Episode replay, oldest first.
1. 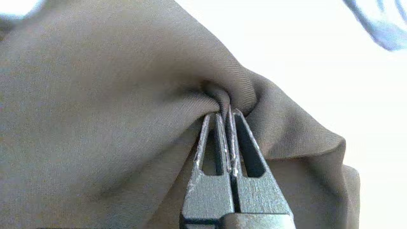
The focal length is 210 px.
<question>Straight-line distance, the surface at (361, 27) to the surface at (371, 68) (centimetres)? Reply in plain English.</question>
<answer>7.2 cm or so.</answer>
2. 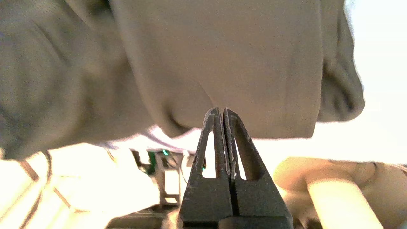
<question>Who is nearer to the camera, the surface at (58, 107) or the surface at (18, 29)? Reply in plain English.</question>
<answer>I'd say the surface at (18, 29).</answer>
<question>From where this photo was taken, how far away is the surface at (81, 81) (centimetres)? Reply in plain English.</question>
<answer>I'd say 26.0 cm.</answer>
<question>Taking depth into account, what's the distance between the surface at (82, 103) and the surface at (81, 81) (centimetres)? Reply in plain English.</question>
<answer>3.6 cm</answer>
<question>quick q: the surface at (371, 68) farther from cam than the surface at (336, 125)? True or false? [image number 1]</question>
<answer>true</answer>
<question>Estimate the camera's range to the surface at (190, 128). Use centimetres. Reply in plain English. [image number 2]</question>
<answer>Roughly 28.3 cm.</answer>
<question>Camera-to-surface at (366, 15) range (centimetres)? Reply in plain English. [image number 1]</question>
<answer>That's 34.0 cm.</answer>
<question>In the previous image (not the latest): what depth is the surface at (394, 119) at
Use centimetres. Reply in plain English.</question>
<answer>29.3 cm, roughly.</answer>
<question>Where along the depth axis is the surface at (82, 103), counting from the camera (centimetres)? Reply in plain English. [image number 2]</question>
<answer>I'd say 28.1 cm.</answer>
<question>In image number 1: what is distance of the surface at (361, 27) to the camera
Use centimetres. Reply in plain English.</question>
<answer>It's 32.6 cm away.</answer>
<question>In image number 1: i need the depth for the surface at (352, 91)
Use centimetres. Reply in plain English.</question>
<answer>It's 28.1 cm away.</answer>
